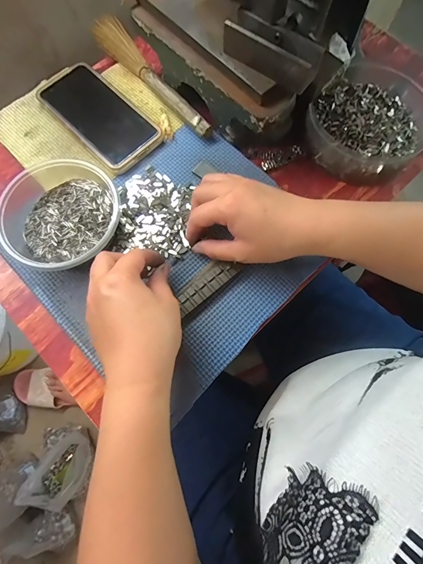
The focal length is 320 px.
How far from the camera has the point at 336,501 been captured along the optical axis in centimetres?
17.8

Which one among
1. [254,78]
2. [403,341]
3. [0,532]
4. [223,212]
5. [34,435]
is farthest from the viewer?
[34,435]

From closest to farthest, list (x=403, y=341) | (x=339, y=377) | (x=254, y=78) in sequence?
1. (x=254, y=78)
2. (x=339, y=377)
3. (x=403, y=341)

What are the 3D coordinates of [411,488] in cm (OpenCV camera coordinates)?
(10.5, 10.8, 16.5)

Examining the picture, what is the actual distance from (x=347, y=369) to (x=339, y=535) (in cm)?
23.2

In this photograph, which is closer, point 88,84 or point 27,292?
point 27,292

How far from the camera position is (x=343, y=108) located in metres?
0.36

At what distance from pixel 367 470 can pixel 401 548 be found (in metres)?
0.04

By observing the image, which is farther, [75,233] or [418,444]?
[75,233]

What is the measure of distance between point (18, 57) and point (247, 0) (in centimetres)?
40.6

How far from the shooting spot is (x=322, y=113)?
1.207 feet

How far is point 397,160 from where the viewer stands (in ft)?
1.13

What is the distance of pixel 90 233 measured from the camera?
0.32 metres

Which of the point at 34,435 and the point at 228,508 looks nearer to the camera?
the point at 228,508

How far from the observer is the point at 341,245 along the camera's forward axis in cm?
27.8

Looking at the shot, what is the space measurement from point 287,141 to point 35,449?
1012 mm

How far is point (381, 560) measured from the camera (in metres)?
0.15

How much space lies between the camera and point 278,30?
28.4 cm

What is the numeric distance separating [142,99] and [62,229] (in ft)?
0.66

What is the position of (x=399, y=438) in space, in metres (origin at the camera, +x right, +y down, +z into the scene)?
(0.111, 0.092, 0.186)

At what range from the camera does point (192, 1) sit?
333mm

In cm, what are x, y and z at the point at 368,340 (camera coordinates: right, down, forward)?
(20.5, 7.6, 41.2)

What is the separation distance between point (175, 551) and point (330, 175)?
0.39 m
